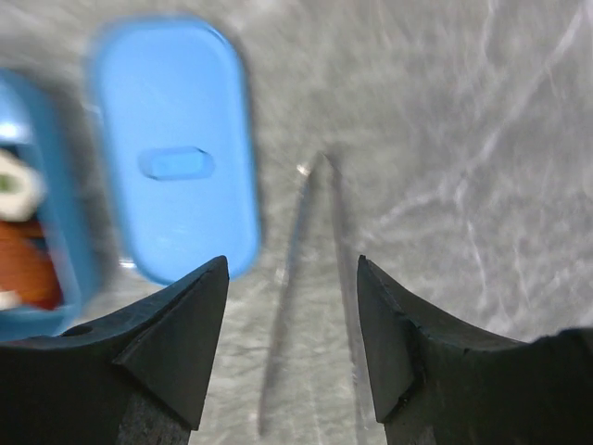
From the camera's point of view, is point (411,372) or point (557,177) farther away?
point (557,177)
What's the depth to point (136,225), in cm?
27.7
How far does the camera sit from point (444,93), in cm?
27.0
Looking at this photo, what's the depth of point (537,72), in cm?
27.2
Point (82,100) is how far from the camera, in cm?
25.0
